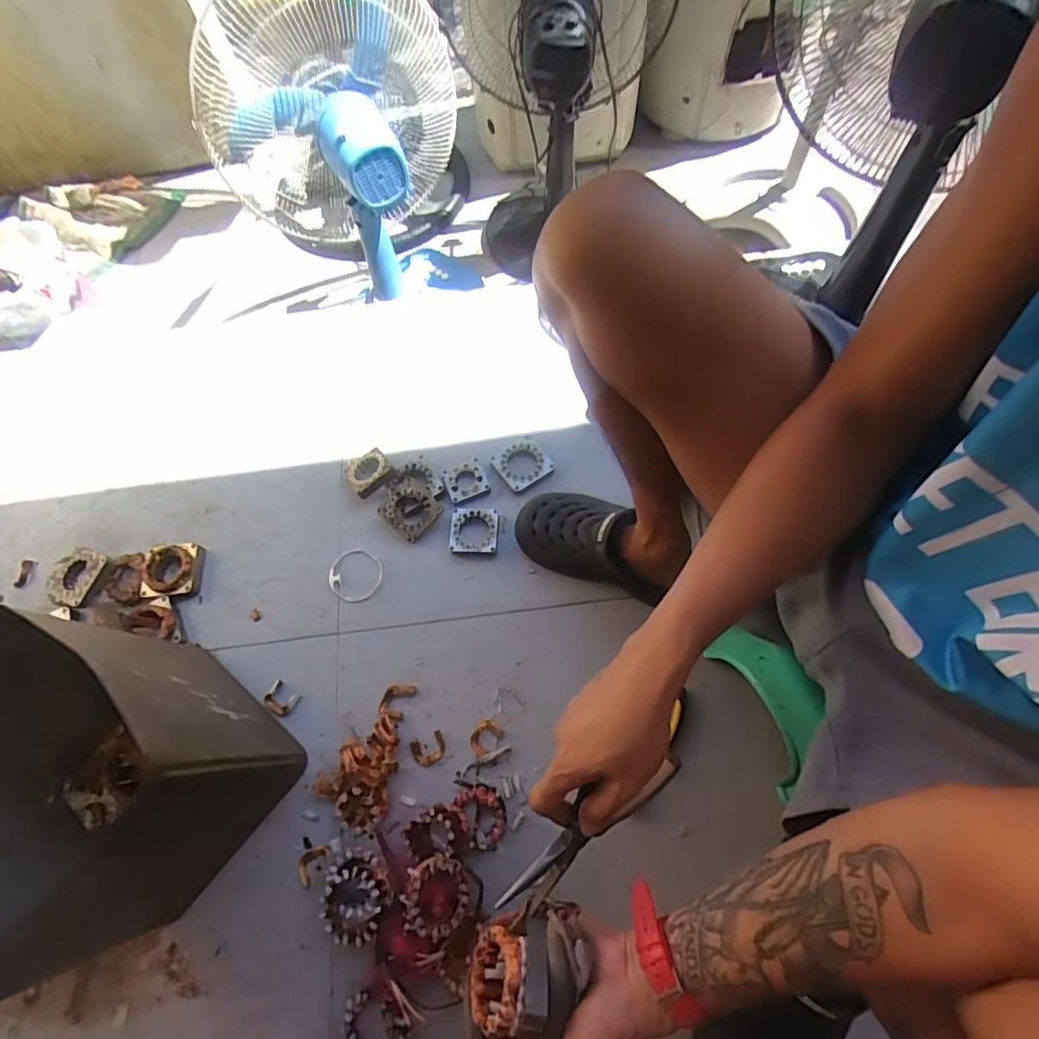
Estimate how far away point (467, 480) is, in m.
0.806
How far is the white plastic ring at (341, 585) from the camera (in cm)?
77.3
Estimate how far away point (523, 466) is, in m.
0.810
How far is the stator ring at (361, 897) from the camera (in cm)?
57.5
